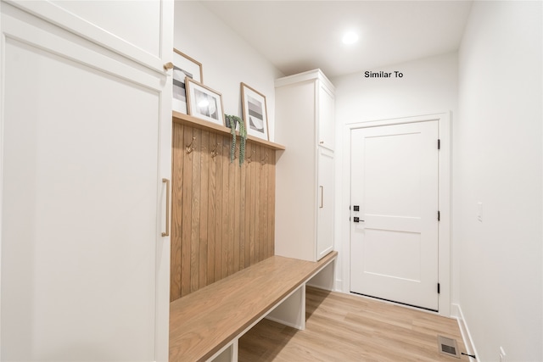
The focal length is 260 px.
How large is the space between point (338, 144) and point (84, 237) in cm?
292

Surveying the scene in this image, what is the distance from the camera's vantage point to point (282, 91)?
3004 millimetres

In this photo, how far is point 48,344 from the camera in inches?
29.8

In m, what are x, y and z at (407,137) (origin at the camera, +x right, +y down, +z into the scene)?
(1.51, -0.48, 2.87)

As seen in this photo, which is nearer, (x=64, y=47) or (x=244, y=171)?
(x=64, y=47)

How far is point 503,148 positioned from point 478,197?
2.01 feet

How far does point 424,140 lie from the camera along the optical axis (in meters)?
2.79

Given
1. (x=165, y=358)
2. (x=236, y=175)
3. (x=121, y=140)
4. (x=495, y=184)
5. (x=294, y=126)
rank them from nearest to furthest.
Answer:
1. (x=121, y=140)
2. (x=165, y=358)
3. (x=495, y=184)
4. (x=236, y=175)
5. (x=294, y=126)

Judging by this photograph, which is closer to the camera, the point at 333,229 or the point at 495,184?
the point at 495,184

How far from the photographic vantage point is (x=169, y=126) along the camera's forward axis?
111 cm

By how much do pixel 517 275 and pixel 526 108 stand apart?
2.33ft

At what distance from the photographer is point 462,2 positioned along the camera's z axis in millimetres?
1956

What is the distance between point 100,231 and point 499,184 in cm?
184

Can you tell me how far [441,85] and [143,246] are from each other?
124 inches

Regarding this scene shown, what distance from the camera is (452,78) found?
270 cm

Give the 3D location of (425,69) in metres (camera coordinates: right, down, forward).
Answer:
(1.69, -1.22, 2.83)

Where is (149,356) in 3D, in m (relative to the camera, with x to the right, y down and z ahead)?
(-0.49, 0.70, 1.04)

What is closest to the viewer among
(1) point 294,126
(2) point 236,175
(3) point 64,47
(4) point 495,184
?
(3) point 64,47

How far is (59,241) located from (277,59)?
2740 millimetres

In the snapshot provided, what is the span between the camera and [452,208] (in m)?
2.65

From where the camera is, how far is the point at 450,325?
2.46 metres

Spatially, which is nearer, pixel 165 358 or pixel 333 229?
pixel 165 358

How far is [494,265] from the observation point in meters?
1.44
